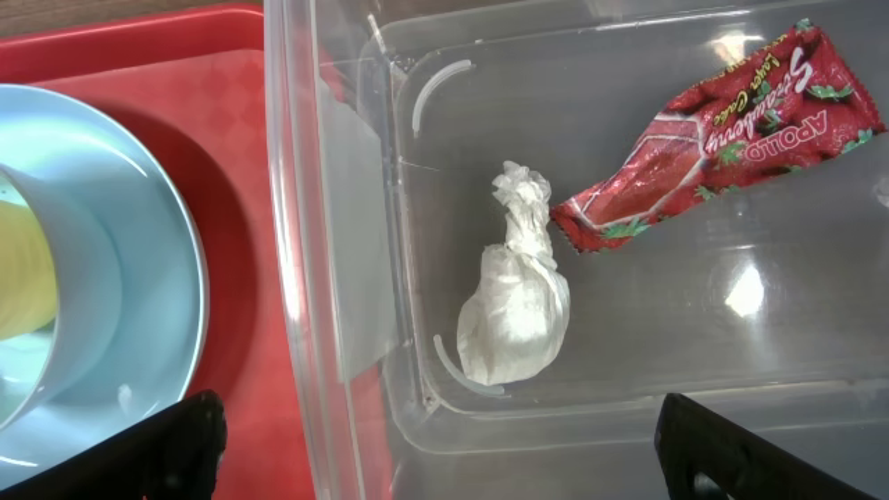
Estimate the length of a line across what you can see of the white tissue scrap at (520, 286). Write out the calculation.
True span ≈ 8.1 cm
Endpoints: (497, 383), (547, 181)
Apparent span = √((547 − 497)² + (383 − 181)²) = 208 px
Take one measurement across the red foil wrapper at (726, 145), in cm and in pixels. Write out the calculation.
True span ≈ 13.2 cm
Endpoints: (571, 240), (850, 71)
Apparent span = √((850 − 571)² + (240 − 71)²) = 326 px
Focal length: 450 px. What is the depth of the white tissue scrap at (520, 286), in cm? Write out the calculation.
Distance = focal length × true span ÷ apparent span = 450 × 8.1 ÷ 208 = 17.5 cm
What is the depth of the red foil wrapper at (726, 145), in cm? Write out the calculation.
Distance = focal length × true span ÷ apparent span = 450 × 13.2 ÷ 326 = 18.2 cm
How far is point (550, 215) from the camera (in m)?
0.190
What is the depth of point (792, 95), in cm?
18.3
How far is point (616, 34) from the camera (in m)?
0.199
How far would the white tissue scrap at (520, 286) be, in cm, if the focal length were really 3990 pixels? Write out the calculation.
Distance = focal length × true span ÷ apparent span = 3990 × 8.1 ÷ 208 = 155.4 cm
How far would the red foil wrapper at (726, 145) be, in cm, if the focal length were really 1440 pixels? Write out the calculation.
Distance = focal length × true span ÷ apparent span = 1440 × 13.2 ÷ 326 = 58.3 cm
